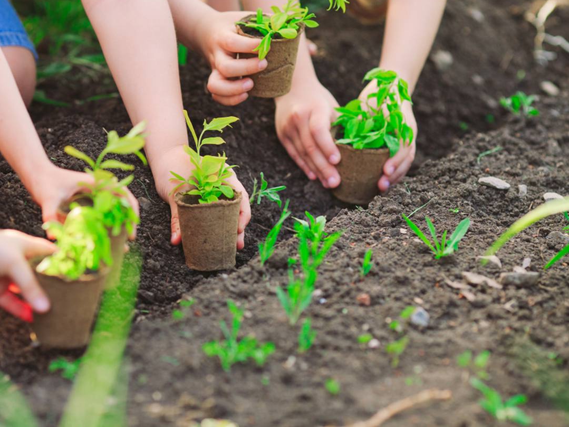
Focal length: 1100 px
Say the depth of the potted seedling at (109,192). 951 mm.
Sanity check: how long is the potted seedling at (109,192) really? 134 mm.
In this picture, how far from the camera is the young plant sprout at (293,8)? 1173 mm.
Please, the length of the peat pot at (113,240)? 78 mm.
